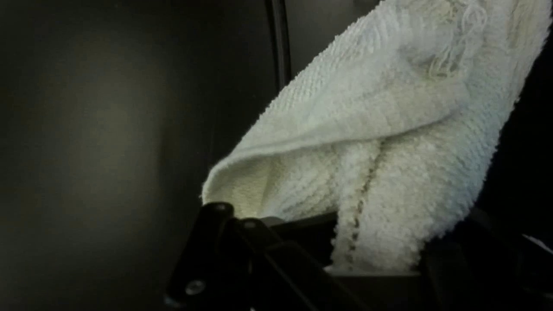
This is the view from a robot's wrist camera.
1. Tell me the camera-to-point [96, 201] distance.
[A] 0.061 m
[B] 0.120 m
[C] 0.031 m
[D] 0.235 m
D
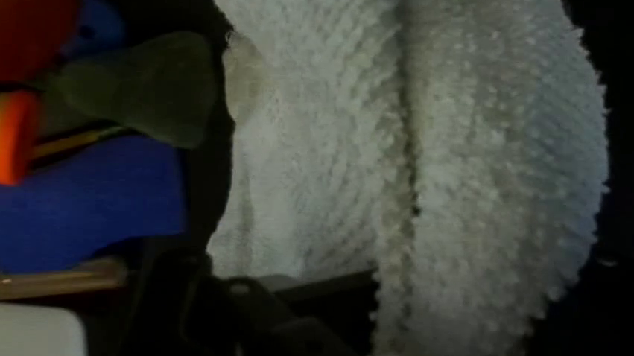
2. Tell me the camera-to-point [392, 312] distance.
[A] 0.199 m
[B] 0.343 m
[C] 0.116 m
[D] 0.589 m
C
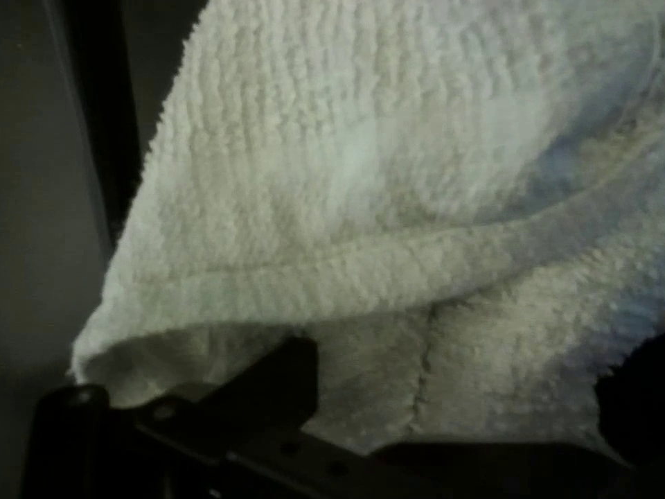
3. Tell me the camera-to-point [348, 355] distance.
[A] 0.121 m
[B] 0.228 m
A
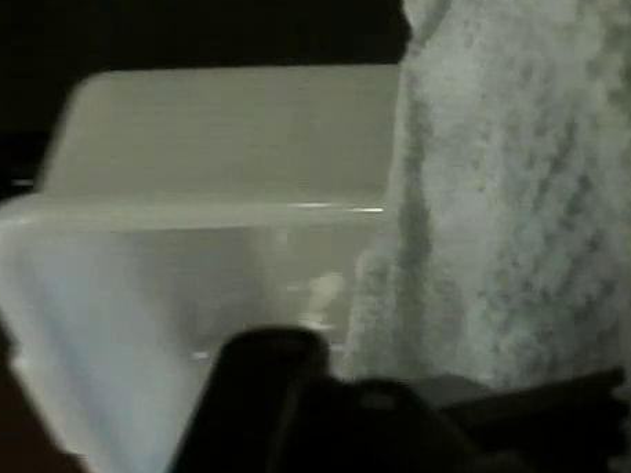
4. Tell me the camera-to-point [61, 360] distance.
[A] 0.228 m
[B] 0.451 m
B
